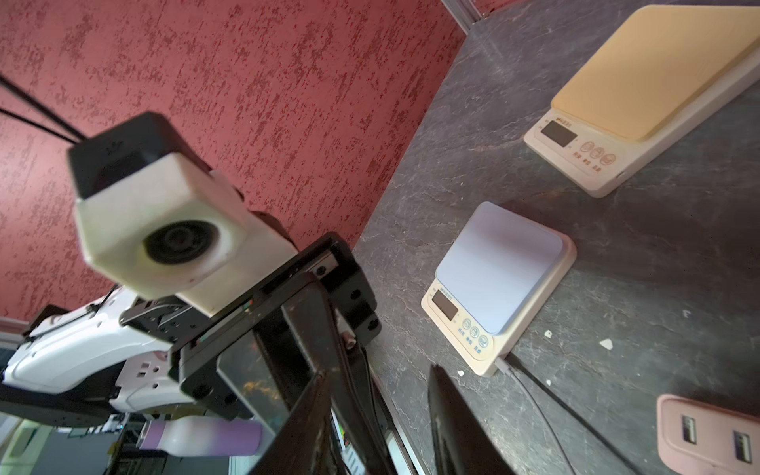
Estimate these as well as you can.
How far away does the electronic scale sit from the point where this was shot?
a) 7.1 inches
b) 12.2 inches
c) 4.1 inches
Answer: b)
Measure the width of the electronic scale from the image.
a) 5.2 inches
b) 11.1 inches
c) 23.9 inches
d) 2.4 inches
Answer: a)
